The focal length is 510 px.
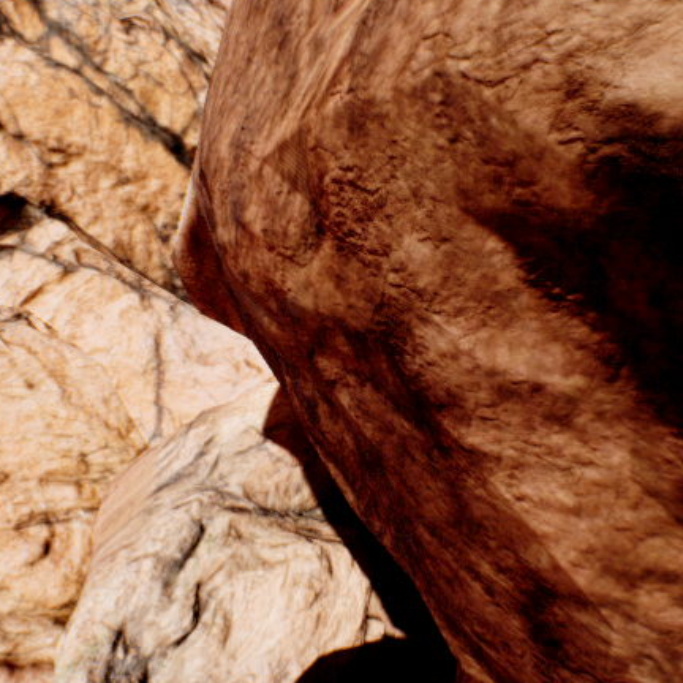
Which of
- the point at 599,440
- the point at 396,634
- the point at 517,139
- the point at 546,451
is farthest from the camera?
the point at 396,634

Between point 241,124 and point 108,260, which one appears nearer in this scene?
point 241,124

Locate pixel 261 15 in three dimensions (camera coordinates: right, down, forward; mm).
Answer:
(-594, -2475, 3708)

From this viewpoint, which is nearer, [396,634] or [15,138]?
[396,634]

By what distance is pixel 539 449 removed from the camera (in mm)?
2532

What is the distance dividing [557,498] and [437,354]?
37.2 inches

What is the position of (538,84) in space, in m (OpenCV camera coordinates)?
(0.71, -0.92, 1.69)

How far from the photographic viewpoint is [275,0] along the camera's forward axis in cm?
353

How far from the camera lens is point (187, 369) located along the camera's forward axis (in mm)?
18881

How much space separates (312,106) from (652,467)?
2.40 metres

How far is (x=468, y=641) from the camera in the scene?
4834 mm

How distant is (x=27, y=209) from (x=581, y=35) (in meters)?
22.4

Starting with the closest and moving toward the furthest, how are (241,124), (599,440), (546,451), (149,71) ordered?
(599,440) → (546,451) → (241,124) → (149,71)

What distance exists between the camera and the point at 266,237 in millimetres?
3491

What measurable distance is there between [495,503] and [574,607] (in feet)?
2.19

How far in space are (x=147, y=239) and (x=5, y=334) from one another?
24.3 ft

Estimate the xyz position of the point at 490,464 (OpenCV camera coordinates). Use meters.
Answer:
(0.83, 0.66, 2.76)

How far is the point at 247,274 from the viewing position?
4055 mm

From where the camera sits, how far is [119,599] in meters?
11.2

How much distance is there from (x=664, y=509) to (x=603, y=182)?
1555mm

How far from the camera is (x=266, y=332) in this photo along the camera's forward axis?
4.59m

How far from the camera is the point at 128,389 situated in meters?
18.5
